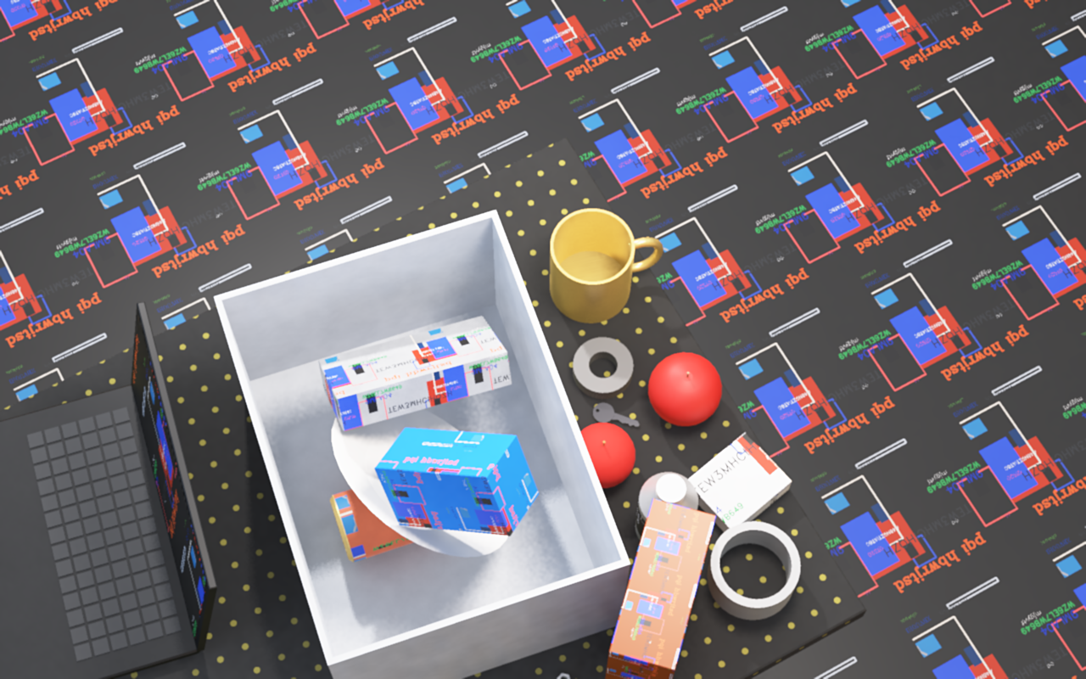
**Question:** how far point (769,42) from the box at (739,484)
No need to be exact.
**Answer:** around 5 ft

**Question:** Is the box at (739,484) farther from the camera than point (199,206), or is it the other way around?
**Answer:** point (199,206)

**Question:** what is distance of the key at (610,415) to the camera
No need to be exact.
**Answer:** around 7 ft

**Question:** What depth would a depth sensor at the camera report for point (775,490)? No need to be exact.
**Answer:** around 7 ft

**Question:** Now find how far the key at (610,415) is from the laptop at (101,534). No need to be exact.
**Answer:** around 2 ft

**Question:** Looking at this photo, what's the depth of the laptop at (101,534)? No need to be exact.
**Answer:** around 7 ft

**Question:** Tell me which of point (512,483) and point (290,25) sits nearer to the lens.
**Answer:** point (512,483)

